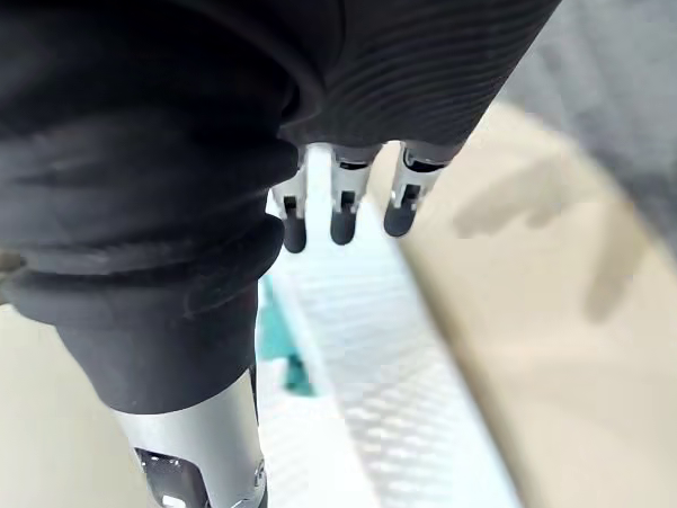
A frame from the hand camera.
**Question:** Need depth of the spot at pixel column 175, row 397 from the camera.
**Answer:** Approximately 6.1 cm

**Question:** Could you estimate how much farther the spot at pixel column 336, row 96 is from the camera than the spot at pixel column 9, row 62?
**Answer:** Approximately 3.6 cm

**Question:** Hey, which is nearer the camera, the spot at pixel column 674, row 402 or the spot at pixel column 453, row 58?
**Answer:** The spot at pixel column 453, row 58

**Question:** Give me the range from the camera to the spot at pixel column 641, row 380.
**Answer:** Approximately 18.7 cm

